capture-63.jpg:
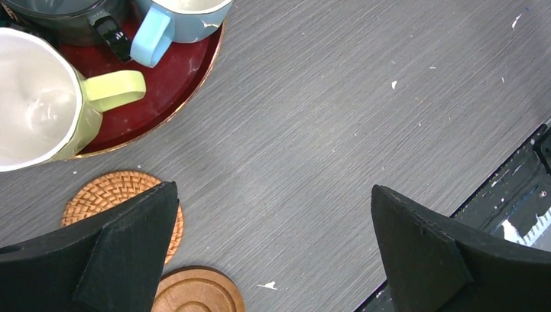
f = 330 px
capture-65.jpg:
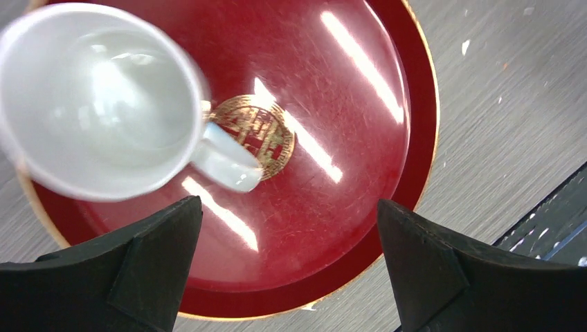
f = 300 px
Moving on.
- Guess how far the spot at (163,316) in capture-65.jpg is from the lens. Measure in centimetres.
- The depth is 10.7 cm.
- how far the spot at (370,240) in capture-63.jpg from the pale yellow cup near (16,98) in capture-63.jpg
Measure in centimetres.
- Just about 38.4 cm.
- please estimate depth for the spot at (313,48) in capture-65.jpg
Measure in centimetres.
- The camera is 23.1 cm from the spot at (313,48) in capture-65.jpg.
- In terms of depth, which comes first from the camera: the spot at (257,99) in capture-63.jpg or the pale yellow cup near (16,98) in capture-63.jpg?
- It looks like the pale yellow cup near (16,98) in capture-63.jpg is nearer.
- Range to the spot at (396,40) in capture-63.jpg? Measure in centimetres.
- Depth: 40.5 cm.
